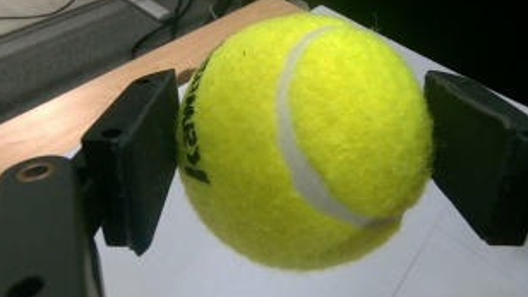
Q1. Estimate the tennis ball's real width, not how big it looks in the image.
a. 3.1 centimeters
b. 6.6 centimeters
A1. b

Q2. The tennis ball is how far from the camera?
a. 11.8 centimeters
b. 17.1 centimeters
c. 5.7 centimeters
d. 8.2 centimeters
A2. d

